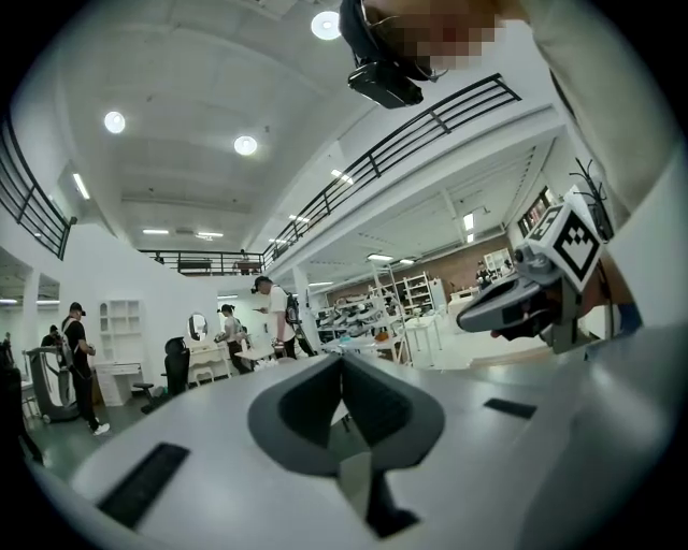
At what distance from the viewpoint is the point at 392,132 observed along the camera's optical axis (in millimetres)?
2243

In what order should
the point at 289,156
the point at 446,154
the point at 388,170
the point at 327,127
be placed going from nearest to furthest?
the point at 446,154, the point at 388,170, the point at 327,127, the point at 289,156

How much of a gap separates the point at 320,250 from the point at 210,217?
619.1 cm

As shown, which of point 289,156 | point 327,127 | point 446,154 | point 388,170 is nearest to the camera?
point 446,154

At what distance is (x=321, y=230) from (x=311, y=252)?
0.646 metres

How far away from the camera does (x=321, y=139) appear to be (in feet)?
10.887

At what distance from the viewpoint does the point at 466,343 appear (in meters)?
2.851

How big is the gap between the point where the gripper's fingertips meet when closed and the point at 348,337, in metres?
3.710

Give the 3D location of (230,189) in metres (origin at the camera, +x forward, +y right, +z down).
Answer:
(4.922, -4.152, -3.180)

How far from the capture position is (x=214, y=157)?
346.5 centimetres

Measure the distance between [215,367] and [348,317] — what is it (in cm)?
305.2

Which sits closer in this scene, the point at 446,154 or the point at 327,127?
the point at 446,154

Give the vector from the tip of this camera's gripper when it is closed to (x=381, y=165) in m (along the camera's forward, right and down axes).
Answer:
(2.428, 0.697, -2.007)

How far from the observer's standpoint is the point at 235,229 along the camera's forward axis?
23.685 ft

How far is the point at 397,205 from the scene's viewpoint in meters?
2.216

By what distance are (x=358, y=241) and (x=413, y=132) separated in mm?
2436

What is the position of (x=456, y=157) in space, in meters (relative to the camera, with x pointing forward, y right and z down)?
(1.526, 1.455, -1.493)

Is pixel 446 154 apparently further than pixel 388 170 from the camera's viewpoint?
No

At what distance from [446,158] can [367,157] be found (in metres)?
1.512

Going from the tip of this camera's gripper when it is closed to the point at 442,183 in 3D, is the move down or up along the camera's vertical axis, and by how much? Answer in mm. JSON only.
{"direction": "up", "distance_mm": 1284}

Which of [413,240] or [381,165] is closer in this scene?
[381,165]

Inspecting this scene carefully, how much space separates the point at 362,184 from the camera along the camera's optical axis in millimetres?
2813

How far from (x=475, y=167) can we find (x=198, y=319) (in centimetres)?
564.4

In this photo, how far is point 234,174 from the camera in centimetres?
438.2

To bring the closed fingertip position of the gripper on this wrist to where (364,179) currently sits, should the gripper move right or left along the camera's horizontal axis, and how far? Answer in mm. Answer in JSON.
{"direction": "right", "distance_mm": 449}

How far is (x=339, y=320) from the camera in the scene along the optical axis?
3.270m

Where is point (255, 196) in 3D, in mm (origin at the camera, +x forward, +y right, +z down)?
(5643, -3460, -3148)
